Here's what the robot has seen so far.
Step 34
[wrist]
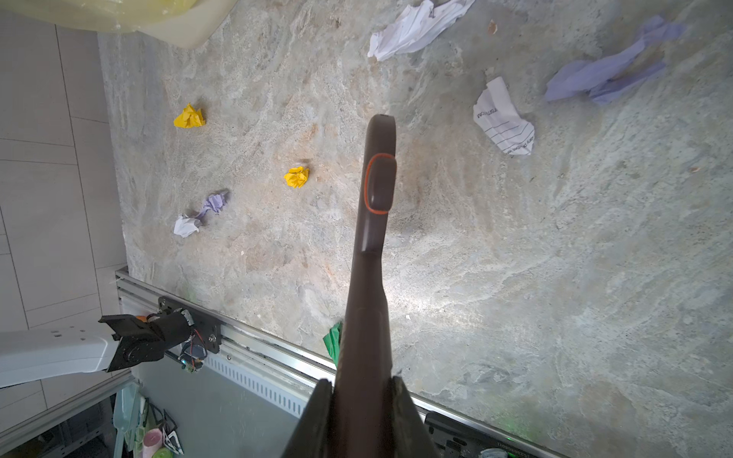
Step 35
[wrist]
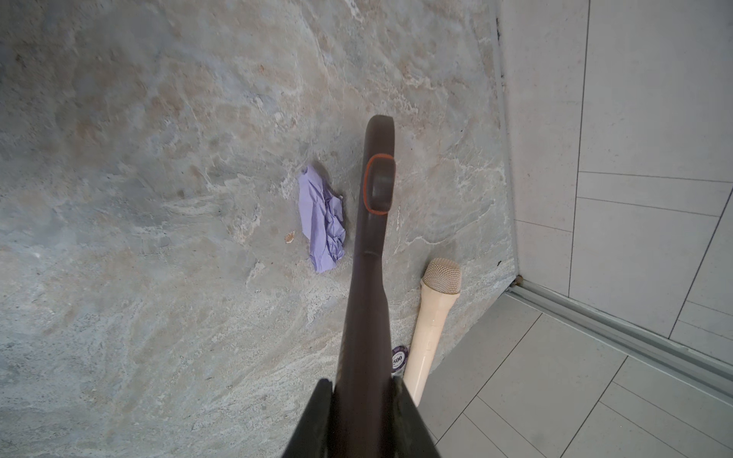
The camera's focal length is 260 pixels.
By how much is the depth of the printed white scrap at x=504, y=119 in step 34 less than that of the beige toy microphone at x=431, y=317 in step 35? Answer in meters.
0.086 metres
